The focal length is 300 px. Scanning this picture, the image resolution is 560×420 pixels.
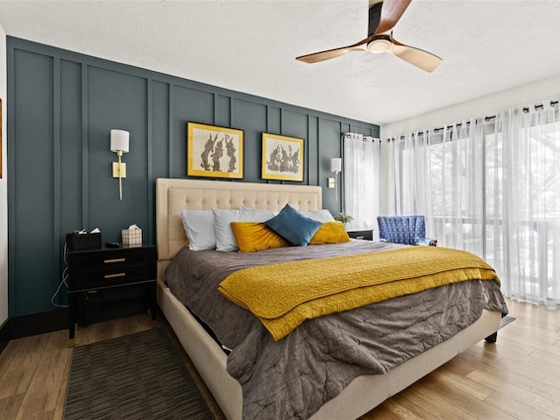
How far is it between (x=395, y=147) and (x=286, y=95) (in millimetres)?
2202

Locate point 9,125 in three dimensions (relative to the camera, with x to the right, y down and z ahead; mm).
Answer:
(-2334, -729, 2710)

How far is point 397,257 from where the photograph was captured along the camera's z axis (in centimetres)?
213

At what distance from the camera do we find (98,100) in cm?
309

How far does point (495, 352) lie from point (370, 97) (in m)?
3.18

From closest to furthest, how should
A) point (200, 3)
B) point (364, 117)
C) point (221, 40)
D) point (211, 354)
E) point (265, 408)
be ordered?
point (265, 408)
point (211, 354)
point (200, 3)
point (221, 40)
point (364, 117)

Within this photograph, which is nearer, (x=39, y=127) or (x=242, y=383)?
(x=242, y=383)

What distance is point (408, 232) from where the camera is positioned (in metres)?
4.40

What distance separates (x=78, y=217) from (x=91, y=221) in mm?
111

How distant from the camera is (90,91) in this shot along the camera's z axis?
3.05 m

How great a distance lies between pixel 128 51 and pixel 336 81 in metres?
2.18

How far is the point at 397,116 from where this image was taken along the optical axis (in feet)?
16.0

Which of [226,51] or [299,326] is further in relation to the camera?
[226,51]

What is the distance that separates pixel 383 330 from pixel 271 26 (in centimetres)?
240

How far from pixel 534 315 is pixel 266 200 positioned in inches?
126

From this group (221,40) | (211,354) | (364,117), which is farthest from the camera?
(364,117)

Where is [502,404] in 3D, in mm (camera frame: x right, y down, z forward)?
(1268, 1110, 1651)

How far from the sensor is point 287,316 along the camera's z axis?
51.5 inches

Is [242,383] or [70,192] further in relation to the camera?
[70,192]

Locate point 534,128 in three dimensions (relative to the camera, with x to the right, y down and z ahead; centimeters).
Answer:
(300, -96, 339)

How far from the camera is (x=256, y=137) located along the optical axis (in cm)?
405

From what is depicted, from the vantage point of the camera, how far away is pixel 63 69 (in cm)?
294

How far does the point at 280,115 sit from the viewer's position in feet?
13.9
